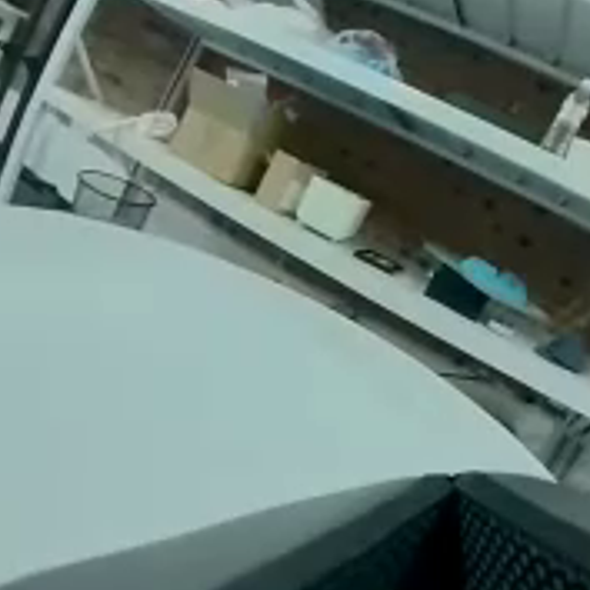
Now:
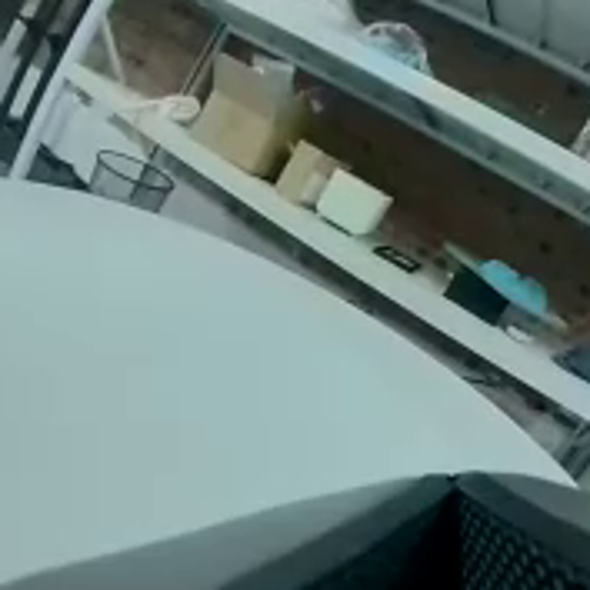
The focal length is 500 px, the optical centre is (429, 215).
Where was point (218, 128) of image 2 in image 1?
[196, 142]
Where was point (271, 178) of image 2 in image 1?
[250, 188]
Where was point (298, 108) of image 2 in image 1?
[273, 118]
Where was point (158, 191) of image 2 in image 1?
[140, 208]
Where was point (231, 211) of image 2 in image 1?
[213, 223]
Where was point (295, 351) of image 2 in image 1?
[265, 350]
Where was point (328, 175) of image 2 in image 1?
[306, 182]
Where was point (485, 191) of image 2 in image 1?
[462, 190]
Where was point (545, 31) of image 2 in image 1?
[512, 30]
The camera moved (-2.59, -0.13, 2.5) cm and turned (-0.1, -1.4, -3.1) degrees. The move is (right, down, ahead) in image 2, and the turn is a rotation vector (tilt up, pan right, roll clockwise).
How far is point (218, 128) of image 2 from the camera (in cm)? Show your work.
In image 1: (196, 142)
Lens distortion: too large to triangulate
Depth: about 123.6 cm
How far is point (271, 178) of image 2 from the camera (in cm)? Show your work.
In image 1: (250, 188)
Lens distortion: small
Without the rotation = (250, 188) rotated by (0.1, 1.4, 3.1) degrees = (265, 178)
Parallax in x = 265 - 271 = -6 px, too small to triangulate
Depth: about 129.5 cm
